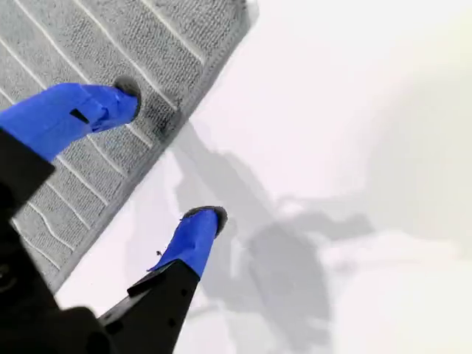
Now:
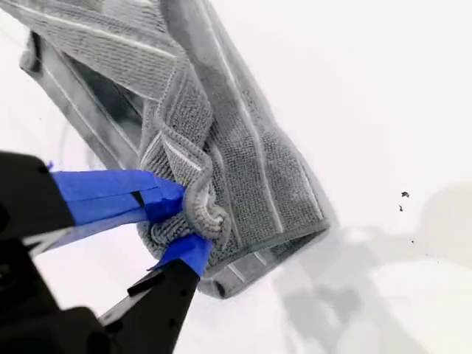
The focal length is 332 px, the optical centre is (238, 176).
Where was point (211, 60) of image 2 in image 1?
out of view
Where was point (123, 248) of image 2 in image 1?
out of view
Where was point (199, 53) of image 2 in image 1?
out of view
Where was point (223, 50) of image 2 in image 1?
out of view
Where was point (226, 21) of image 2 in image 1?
out of view
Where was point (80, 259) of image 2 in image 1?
out of view
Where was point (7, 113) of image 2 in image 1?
out of view
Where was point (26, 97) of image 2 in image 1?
out of view
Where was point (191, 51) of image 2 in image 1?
out of view
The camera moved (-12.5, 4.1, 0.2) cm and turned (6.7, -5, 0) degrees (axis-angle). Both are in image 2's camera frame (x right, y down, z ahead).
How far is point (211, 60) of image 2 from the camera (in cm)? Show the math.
Match in image 1: out of view, so can't triangulate
Depth by eye ≈ 20.3 cm
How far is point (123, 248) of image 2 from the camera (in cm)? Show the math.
Match in image 1: out of view, so can't triangulate
Depth by eye ≈ 31.7 cm
